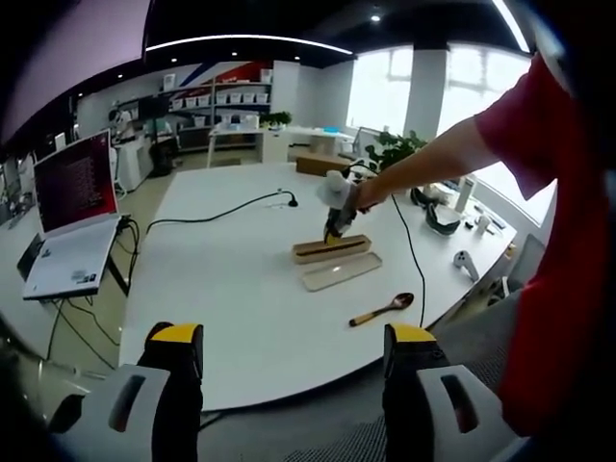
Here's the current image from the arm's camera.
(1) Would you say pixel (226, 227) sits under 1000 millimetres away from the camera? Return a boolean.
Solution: true
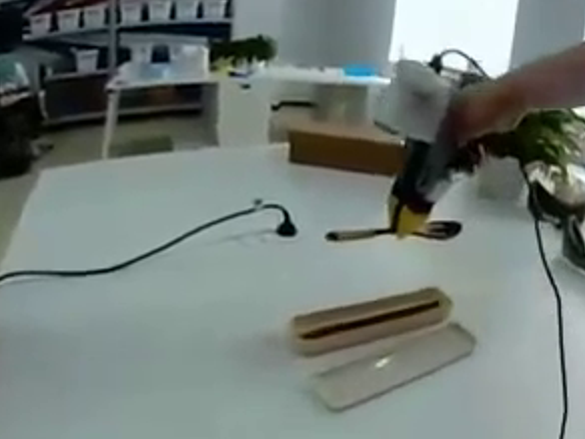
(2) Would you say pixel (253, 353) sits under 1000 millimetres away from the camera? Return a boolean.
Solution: true
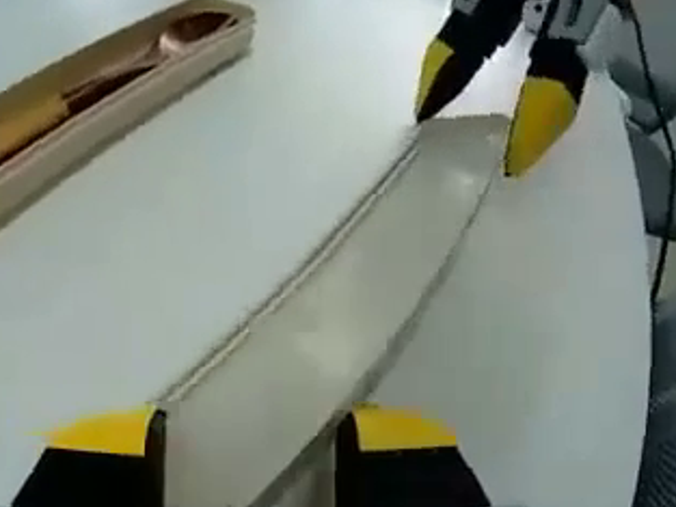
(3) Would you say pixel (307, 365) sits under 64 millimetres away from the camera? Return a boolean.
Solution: false
